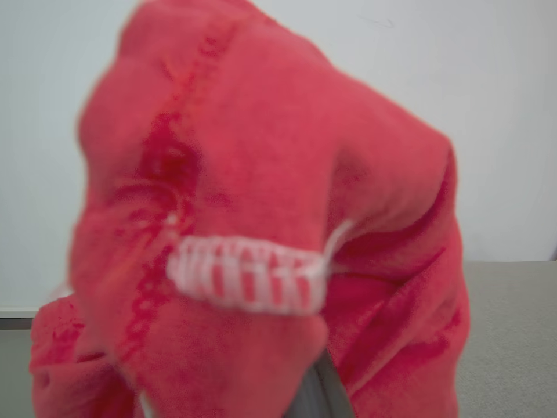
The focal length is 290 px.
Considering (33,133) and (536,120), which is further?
(536,120)

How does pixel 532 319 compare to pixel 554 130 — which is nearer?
pixel 532 319

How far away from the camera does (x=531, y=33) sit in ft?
2.486

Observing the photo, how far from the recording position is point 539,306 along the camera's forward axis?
46.8 cm

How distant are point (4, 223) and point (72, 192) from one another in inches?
6.99

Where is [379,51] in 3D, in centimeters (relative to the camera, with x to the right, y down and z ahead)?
(23.0, -36.0, 68.8)

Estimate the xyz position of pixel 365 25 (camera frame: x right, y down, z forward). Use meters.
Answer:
(0.189, -0.406, 0.662)

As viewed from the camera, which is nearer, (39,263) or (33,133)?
(33,133)

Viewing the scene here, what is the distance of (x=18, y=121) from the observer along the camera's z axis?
54.9 centimetres

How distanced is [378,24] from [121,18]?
0.534m

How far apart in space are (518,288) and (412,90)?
49.8 centimetres

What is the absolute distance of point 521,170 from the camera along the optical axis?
2.932ft

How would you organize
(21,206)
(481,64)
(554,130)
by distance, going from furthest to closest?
(554,130) > (481,64) > (21,206)

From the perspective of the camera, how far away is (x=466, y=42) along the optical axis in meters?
0.728

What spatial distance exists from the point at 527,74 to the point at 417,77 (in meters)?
0.335

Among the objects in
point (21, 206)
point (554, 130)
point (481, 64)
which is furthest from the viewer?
point (554, 130)

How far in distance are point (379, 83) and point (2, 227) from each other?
0.951 meters

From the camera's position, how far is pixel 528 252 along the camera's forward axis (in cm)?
102.3

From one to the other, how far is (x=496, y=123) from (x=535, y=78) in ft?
0.501

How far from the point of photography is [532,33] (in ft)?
2.491

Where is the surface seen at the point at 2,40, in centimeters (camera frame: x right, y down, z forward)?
(-52.4, -32.1, 50.3)

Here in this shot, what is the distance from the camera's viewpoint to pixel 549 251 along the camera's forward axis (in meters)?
1.049

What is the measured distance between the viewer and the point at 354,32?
662 mm
